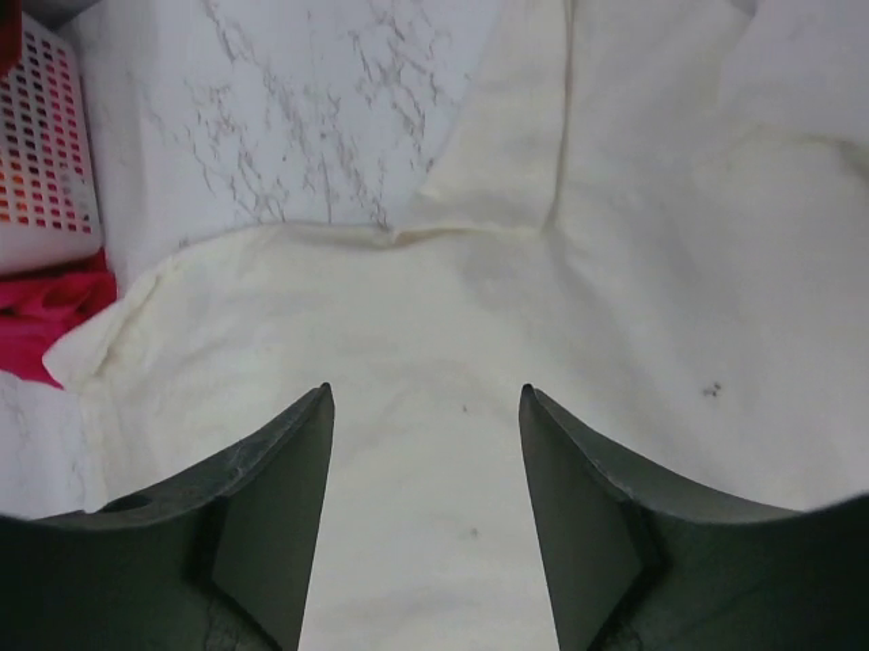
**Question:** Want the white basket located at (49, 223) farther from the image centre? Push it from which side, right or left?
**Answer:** right

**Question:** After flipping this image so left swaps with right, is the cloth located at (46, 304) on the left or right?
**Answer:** right

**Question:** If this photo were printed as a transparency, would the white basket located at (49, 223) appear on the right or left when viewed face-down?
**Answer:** right

